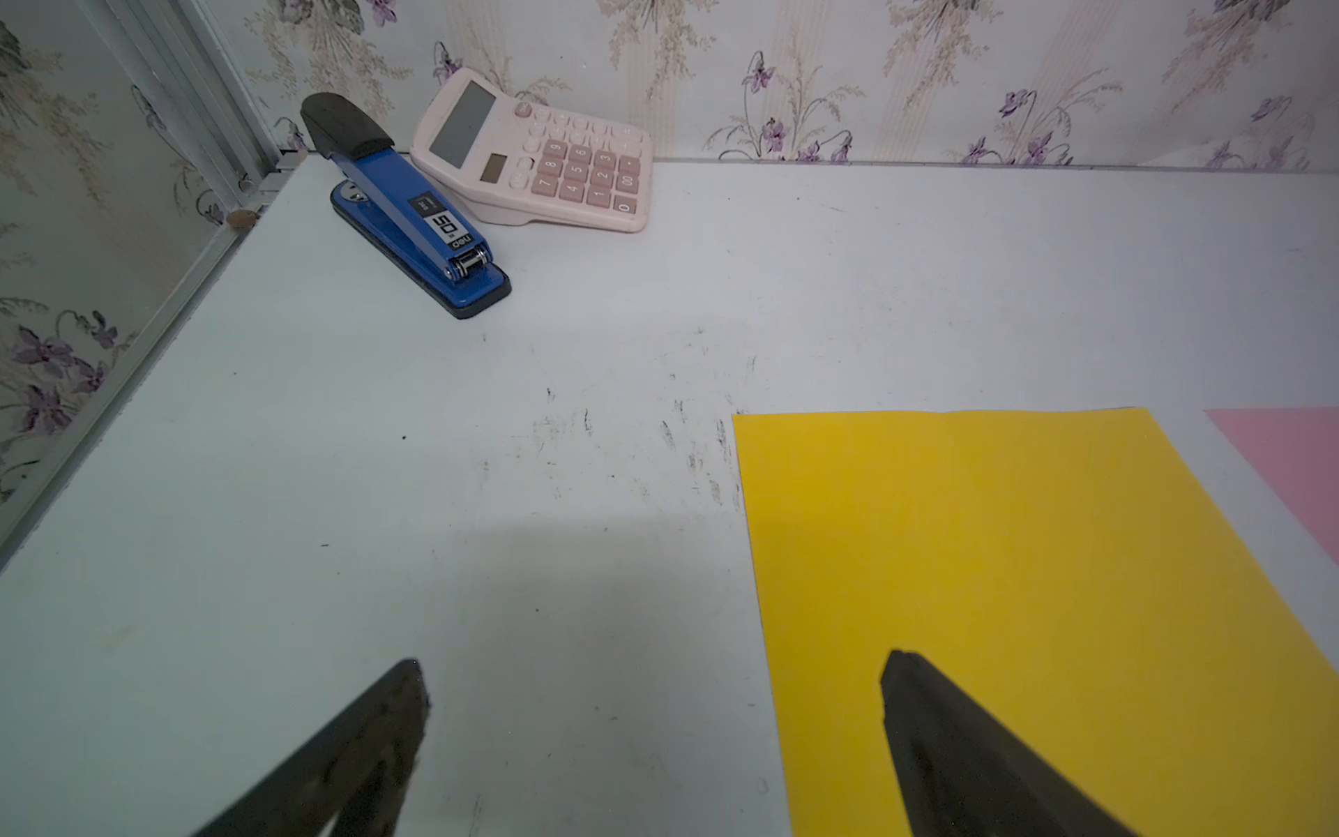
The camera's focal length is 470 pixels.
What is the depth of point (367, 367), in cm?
23.9
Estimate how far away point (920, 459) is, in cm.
21.9
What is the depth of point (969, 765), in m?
0.072
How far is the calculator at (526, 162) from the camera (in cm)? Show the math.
Real size ~ 14.7 cm
Edges: (418, 125), (648, 205)
Apparent size = sqrt((648 - 418)**2 + (205 - 125)**2) = 244 px
Depth = focal length * real size / apparent size = 470 * 14.7 / 244 = 28.3 cm
